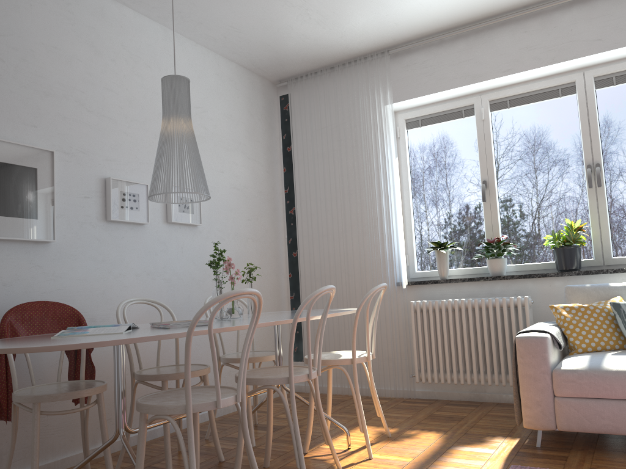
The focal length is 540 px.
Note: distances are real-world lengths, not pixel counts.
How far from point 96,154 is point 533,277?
3.10 meters

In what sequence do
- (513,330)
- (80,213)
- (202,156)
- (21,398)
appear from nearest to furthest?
(21,398) < (80,213) < (513,330) < (202,156)

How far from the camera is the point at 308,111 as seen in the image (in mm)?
4936

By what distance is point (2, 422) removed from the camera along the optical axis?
274cm

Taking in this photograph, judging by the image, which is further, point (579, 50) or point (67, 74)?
point (579, 50)

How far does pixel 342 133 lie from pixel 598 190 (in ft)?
6.79

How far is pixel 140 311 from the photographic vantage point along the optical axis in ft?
11.7

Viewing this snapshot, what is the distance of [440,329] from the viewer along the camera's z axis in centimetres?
407

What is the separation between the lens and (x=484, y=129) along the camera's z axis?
4399mm

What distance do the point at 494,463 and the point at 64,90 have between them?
3153 mm

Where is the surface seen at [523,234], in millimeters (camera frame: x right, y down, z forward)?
(1648, -72, 4242)

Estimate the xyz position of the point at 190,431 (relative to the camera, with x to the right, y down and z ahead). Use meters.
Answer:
(-0.43, 0.66, 1.91)

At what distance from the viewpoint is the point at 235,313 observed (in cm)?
297

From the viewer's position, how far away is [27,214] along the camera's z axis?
291 centimetres

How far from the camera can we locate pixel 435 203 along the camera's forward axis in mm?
4620

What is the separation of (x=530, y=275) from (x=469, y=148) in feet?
3.95

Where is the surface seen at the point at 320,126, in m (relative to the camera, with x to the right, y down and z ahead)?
(0.07, -1.05, 4.84)

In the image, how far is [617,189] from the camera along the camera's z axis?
392cm

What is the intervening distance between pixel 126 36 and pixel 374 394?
2864mm

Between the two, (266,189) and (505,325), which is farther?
(266,189)

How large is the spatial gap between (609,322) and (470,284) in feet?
3.82

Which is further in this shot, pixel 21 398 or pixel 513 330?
pixel 513 330

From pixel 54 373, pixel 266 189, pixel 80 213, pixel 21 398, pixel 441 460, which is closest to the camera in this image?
pixel 21 398
